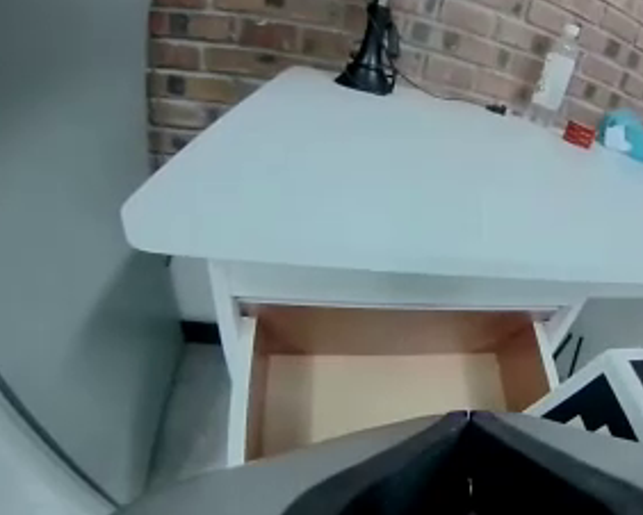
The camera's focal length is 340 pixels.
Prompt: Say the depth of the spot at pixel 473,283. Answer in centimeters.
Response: 25.2 centimeters

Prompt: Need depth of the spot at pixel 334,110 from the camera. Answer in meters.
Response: 0.395 meters

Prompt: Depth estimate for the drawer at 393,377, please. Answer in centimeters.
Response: 38.1 centimeters

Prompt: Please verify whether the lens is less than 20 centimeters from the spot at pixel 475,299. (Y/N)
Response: N

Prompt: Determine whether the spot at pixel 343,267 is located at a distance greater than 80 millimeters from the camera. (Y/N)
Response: Y

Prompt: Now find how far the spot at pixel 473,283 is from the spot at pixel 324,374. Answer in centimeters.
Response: 20.5 centimeters

